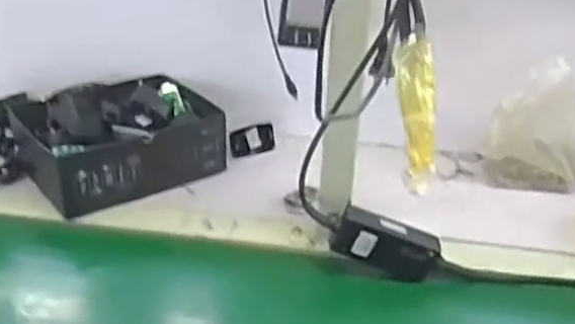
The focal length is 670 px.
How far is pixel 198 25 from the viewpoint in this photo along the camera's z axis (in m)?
1.06

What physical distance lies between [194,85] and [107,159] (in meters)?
0.30

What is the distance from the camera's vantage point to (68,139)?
2.800 feet

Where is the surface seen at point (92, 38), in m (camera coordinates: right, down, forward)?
(-0.328, -0.207, 1.119)

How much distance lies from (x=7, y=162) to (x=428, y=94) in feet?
2.49

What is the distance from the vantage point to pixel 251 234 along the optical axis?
827mm

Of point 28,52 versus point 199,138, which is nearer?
point 199,138

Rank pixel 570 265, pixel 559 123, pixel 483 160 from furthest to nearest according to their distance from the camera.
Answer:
pixel 483 160 → pixel 559 123 → pixel 570 265

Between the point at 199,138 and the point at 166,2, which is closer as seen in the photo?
the point at 199,138

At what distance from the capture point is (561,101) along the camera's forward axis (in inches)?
34.34

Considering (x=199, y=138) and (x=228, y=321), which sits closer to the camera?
(x=199, y=138)

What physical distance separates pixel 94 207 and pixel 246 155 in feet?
0.85

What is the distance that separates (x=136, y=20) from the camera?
1096 millimetres

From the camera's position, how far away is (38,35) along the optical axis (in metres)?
1.13

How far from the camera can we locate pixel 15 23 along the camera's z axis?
1.12 meters

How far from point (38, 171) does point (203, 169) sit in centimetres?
21.6

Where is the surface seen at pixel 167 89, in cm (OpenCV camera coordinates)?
(-18.2, -11.0, 101.3)

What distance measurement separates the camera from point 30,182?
0.91 meters

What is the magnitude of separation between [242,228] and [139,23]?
448mm

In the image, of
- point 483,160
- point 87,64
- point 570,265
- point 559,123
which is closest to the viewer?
point 570,265

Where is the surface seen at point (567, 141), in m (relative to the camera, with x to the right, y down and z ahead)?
(0.365, -0.027, 0.893)

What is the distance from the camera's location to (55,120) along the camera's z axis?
2.891 feet

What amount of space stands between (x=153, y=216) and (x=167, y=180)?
7.2 centimetres
